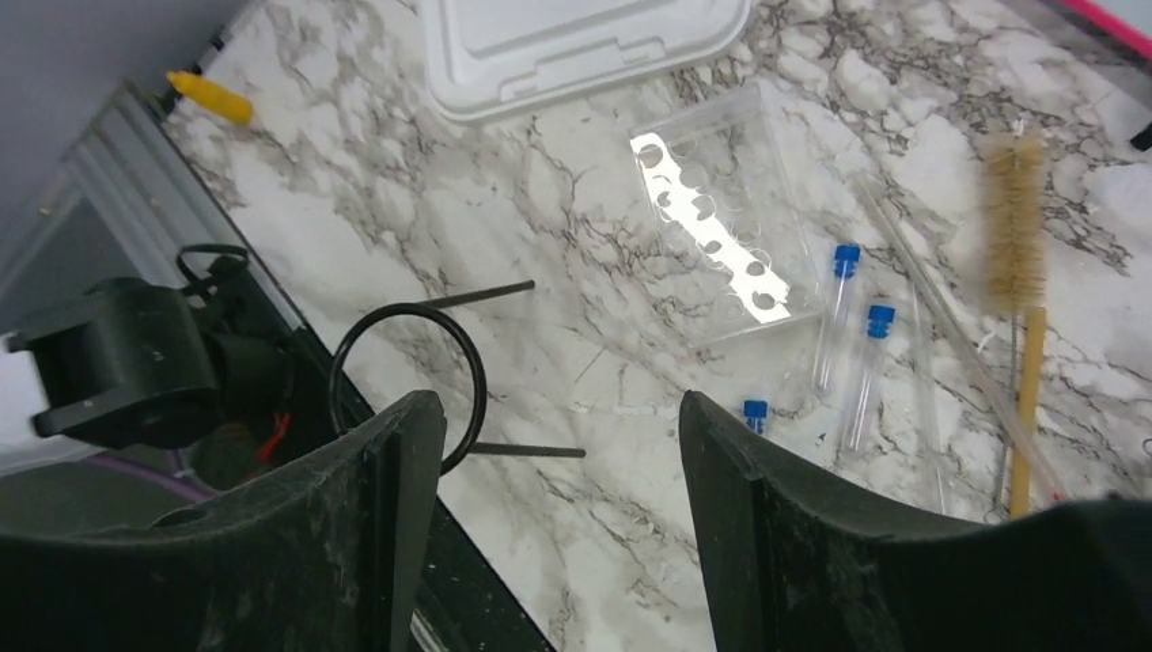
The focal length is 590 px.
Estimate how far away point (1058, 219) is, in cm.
30.4
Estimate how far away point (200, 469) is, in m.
0.449
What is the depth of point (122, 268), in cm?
48.5
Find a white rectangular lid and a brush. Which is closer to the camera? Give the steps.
White rectangular lid: pixel (518, 53), depth ≈ 38.4 cm
Brush: pixel (1014, 159), depth ≈ 29.3 cm
Depths: 29.3 < 38.4
Answer: brush
